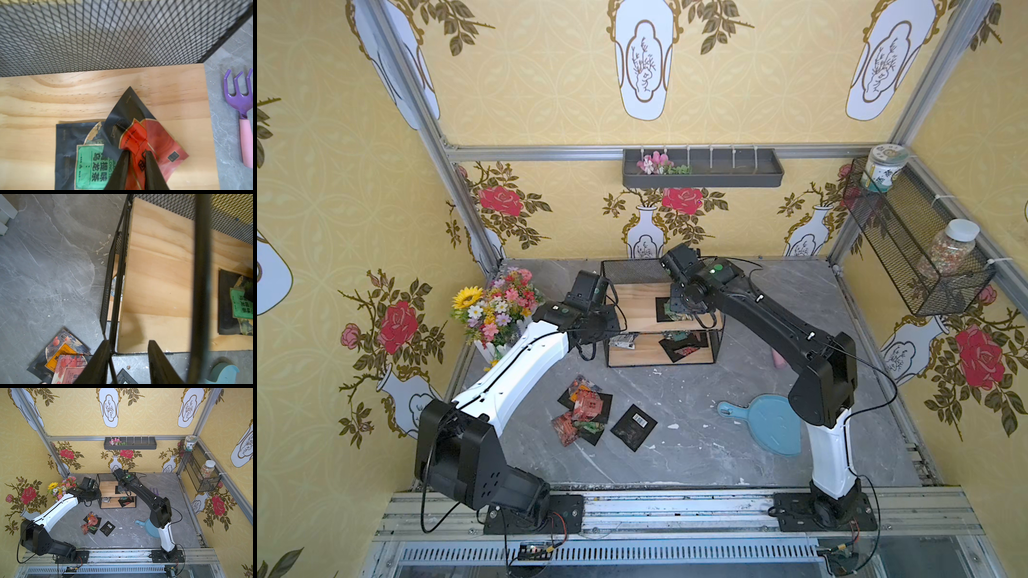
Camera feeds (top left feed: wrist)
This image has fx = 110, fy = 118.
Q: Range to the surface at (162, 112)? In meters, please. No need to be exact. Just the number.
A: 0.11
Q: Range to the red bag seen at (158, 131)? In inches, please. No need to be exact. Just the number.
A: 4
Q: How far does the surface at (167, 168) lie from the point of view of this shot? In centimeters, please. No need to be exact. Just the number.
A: 10
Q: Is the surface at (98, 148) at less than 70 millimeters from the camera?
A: no
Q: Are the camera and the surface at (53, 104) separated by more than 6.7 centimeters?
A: yes
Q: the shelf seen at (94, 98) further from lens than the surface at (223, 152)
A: no
